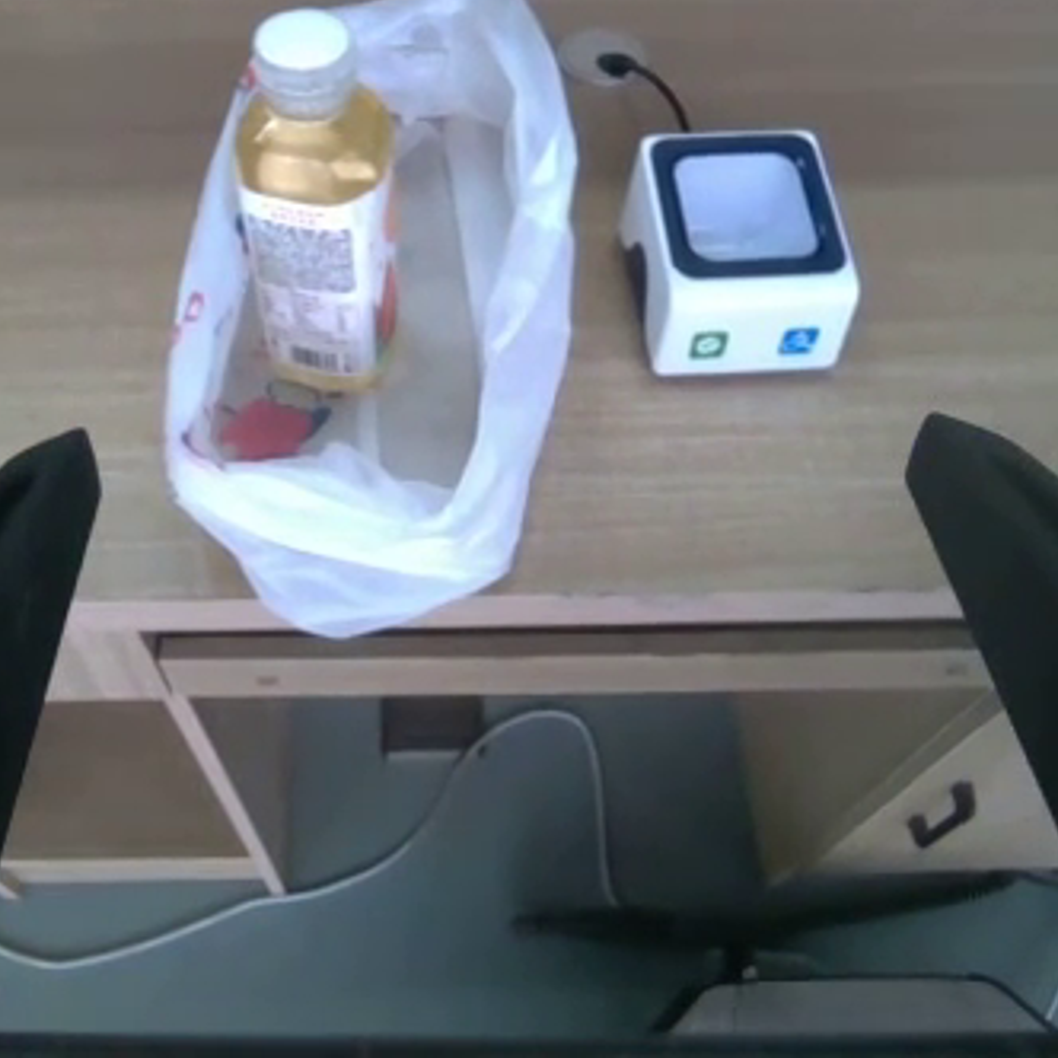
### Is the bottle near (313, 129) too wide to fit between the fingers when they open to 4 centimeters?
yes

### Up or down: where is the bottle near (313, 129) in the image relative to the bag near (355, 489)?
up

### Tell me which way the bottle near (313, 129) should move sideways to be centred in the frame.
right

